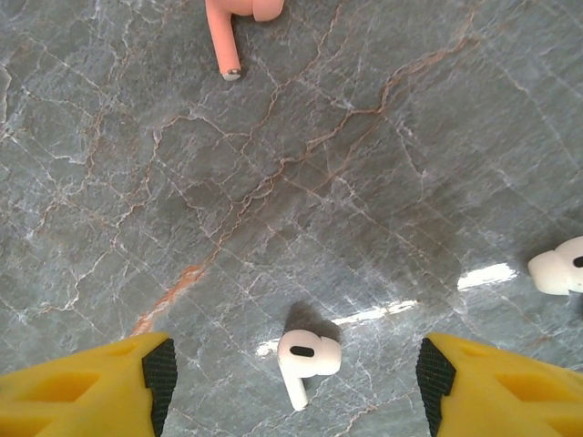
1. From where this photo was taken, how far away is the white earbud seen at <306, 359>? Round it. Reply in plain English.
The camera sees the white earbud seen at <306, 359> at a depth of 0.12 m.
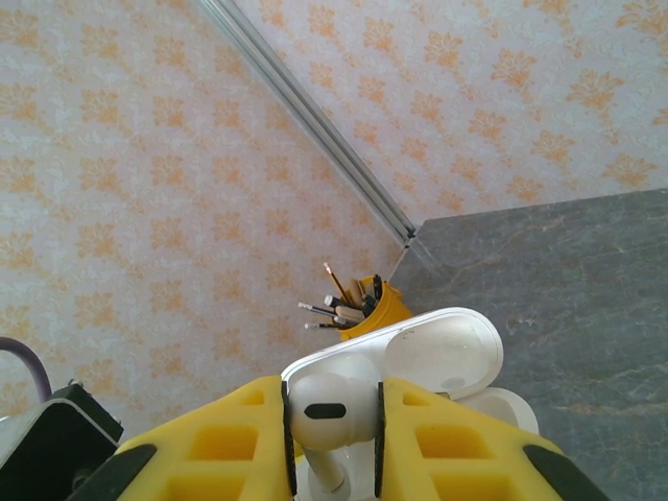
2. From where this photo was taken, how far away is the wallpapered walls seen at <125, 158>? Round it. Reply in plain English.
The camera sees the wallpapered walls seen at <125, 158> at a depth of 0.59 m.
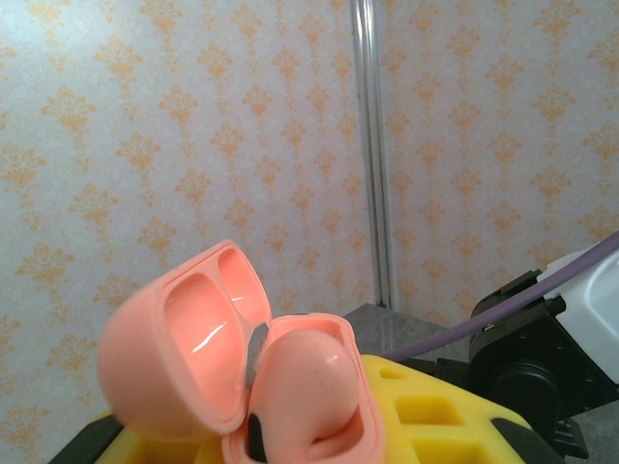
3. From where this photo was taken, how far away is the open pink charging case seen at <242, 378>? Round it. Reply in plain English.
The camera sees the open pink charging case seen at <242, 378> at a depth of 0.07 m.
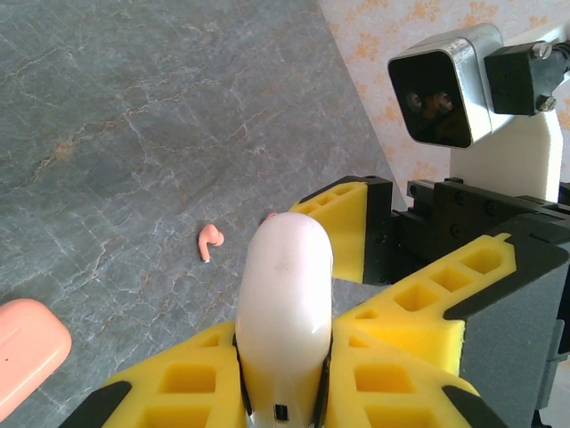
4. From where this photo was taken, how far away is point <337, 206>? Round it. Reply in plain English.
The camera sees point <337, 206> at a depth of 0.18 m.
